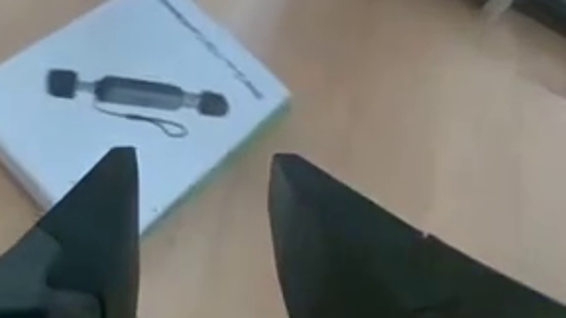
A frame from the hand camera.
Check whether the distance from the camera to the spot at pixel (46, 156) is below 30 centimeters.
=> yes
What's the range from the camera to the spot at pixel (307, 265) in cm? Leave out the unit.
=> 9.7
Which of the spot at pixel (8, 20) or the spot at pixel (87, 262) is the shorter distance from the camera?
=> spot at pixel (87, 262)
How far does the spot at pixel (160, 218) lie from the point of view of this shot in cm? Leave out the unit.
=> 23.8
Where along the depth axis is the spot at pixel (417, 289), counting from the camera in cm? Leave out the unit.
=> 7.2
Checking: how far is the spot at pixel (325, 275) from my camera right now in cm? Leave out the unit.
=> 9.1
